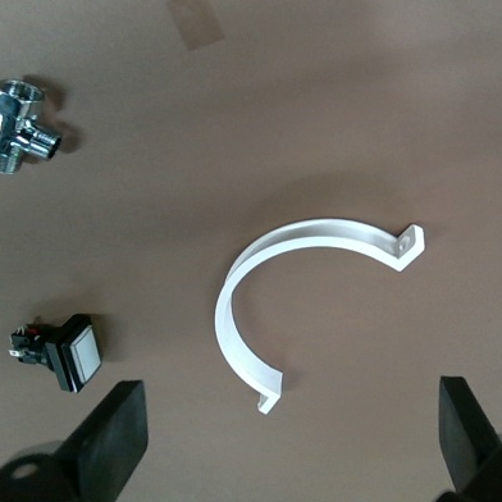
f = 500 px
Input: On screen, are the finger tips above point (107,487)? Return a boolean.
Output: true
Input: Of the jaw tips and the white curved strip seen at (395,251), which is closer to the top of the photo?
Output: the white curved strip seen at (395,251)
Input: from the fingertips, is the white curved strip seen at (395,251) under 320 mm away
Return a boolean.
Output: true
